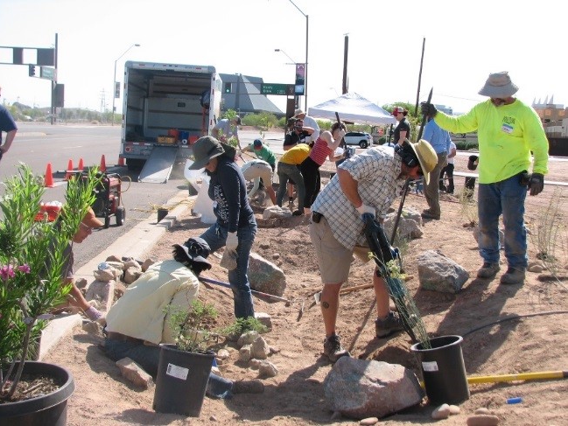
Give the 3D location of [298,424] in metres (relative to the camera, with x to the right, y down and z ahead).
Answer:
(0.09, 1.36, 4.97)

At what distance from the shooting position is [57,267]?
388cm

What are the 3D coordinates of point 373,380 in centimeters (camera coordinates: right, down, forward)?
(59, 110, 507)

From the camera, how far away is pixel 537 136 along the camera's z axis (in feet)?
21.8

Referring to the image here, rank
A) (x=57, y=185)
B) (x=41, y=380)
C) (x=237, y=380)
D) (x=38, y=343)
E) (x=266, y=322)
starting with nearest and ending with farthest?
(x=41, y=380) → (x=38, y=343) → (x=237, y=380) → (x=266, y=322) → (x=57, y=185)

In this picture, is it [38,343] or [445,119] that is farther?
[445,119]

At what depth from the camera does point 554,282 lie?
22.3 feet

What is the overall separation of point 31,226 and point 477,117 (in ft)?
14.9

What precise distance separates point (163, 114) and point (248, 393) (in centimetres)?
1875

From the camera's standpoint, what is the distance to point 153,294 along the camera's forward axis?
17.8 ft

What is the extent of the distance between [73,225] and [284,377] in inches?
103

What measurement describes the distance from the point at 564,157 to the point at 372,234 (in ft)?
142

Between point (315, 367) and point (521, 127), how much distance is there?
9.00ft

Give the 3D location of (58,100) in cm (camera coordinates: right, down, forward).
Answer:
(-2283, -1142, 7817)

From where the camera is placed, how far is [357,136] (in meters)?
56.4

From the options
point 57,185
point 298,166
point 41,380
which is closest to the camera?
point 41,380

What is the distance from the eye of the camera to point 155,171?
64.7ft

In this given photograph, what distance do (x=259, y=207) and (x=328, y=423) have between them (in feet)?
27.7

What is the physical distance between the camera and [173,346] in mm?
4890

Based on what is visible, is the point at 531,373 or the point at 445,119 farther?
the point at 445,119

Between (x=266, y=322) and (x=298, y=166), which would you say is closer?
(x=266, y=322)

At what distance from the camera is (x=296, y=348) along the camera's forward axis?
22.5ft

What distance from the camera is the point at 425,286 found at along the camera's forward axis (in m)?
7.24
